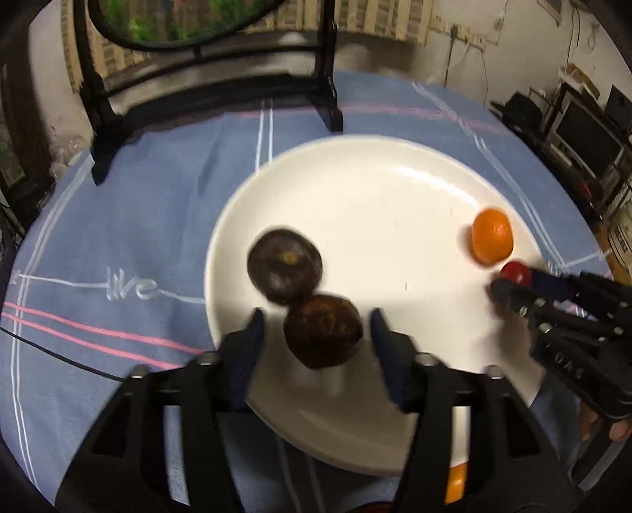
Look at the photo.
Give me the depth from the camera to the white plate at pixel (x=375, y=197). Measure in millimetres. Somewhere near 197 mm.
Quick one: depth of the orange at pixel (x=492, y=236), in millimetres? It's about 146 mm away.
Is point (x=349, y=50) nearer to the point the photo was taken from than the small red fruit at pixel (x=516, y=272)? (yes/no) No.
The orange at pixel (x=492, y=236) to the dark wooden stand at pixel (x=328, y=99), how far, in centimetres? Roughly 25.7 cm.
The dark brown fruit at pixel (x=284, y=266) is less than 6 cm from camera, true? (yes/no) No.
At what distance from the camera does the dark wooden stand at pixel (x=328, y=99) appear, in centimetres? It's 27.7 cm away.
